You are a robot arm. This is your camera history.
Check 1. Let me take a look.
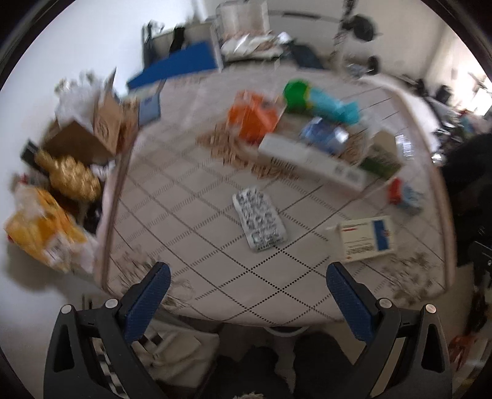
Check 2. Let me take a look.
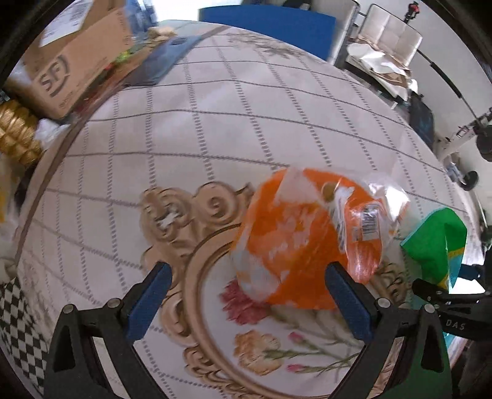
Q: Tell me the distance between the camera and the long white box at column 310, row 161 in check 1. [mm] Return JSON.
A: {"value_mm": 368}
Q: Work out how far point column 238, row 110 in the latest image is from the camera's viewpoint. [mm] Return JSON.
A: {"value_mm": 182}
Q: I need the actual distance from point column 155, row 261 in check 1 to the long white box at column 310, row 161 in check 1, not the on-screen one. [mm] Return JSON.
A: {"value_mm": 385}
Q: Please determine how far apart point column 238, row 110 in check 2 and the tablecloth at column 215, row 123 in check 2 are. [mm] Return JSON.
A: {"value_mm": 29}
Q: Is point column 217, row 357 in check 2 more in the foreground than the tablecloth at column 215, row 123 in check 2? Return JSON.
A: {"value": true}
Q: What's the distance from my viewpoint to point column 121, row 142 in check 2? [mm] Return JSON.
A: {"value_mm": 174}
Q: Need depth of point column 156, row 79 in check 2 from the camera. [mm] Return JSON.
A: {"value_mm": 196}
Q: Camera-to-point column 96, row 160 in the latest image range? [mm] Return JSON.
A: {"value_mm": 168}
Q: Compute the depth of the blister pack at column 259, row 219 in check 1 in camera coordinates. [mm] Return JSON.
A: {"value_mm": 356}
